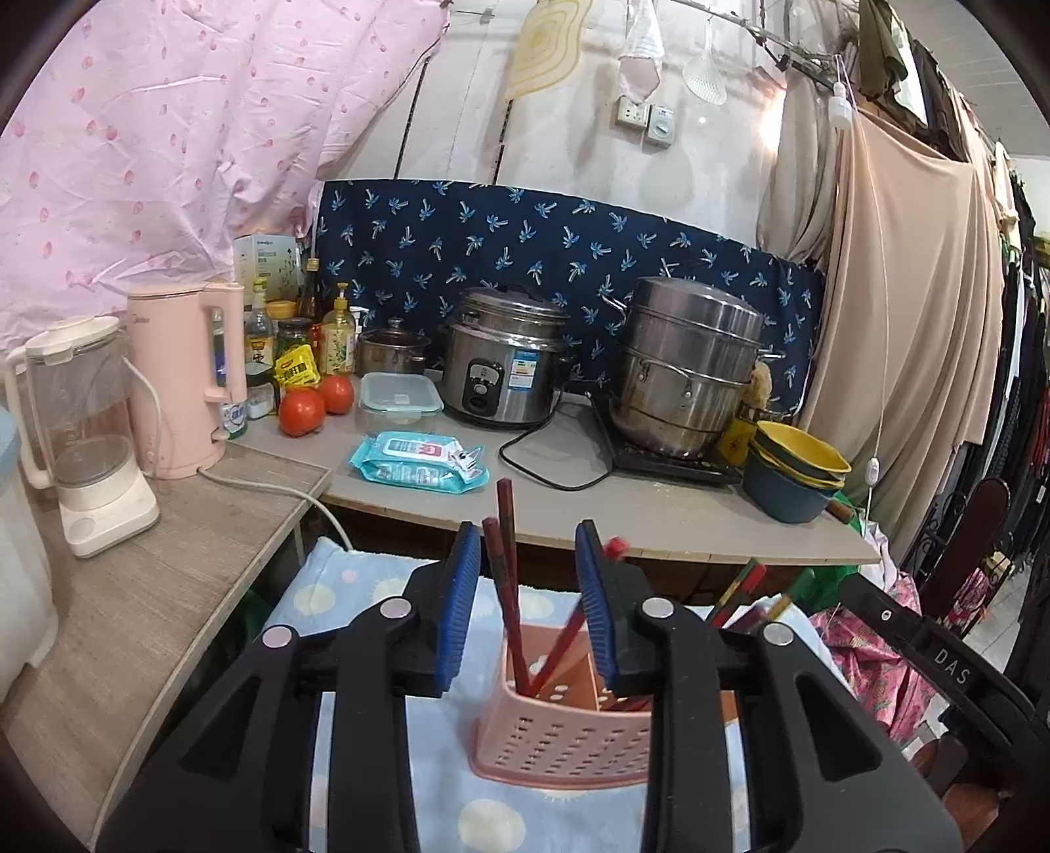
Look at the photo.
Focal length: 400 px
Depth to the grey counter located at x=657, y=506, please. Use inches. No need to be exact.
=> 26 inches.
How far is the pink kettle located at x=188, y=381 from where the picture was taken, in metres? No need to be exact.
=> About 0.37 metres.
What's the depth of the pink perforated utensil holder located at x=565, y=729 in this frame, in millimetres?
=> I'd say 186 millimetres.
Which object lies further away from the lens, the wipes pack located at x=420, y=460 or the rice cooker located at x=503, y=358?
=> The rice cooker is more distant.
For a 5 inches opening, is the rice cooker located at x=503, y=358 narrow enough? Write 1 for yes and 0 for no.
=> 0
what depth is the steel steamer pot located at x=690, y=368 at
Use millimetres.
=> Approximately 663 millimetres.
